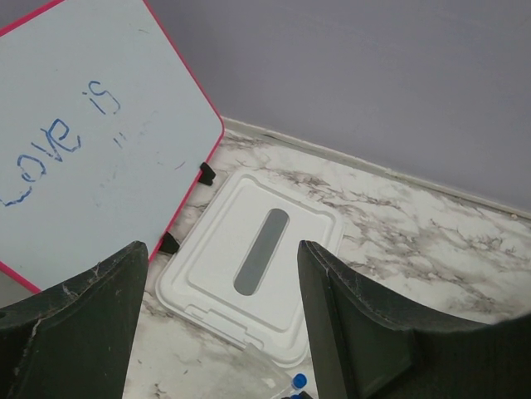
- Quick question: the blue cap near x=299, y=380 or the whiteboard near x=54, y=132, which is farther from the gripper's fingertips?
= whiteboard
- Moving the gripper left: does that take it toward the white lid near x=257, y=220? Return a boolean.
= false
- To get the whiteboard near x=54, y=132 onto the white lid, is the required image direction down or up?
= down
